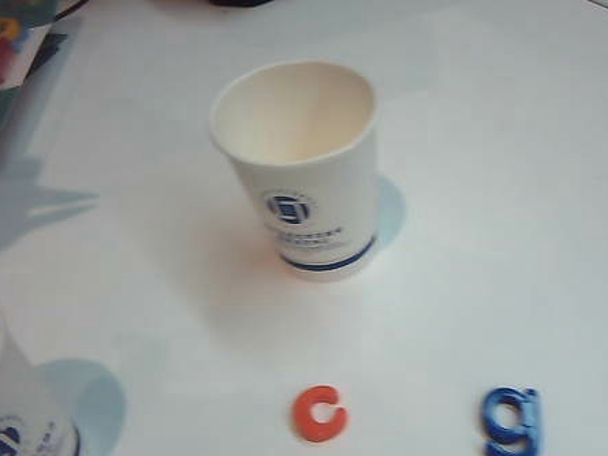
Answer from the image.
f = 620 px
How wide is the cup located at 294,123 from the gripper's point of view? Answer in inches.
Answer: 2.3 in
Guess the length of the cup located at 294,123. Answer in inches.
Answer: 3.8 in
